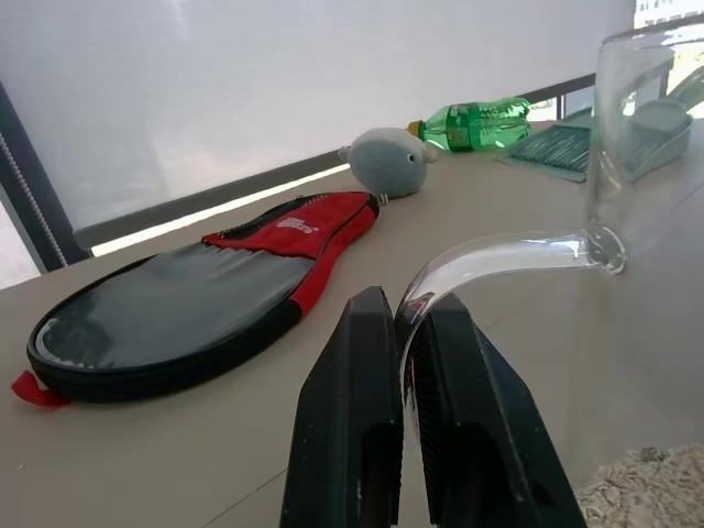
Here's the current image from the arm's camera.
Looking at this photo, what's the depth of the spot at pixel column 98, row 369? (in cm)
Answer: 22.0 cm
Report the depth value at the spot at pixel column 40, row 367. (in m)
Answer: 0.233 m
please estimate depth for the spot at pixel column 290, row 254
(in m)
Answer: 0.320 m
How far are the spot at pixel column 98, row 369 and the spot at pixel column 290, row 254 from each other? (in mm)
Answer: 145 mm
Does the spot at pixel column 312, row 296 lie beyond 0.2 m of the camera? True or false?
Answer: true
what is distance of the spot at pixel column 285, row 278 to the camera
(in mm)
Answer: 287 mm
